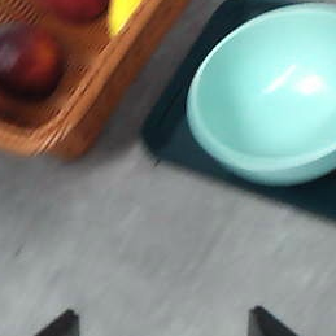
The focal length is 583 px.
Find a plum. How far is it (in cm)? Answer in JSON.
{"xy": [22, 57], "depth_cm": 46.9}
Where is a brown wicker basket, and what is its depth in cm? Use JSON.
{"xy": [61, 126], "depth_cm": 40.8}
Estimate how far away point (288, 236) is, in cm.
37.1
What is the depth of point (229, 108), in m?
0.400
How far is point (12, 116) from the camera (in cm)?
51.3
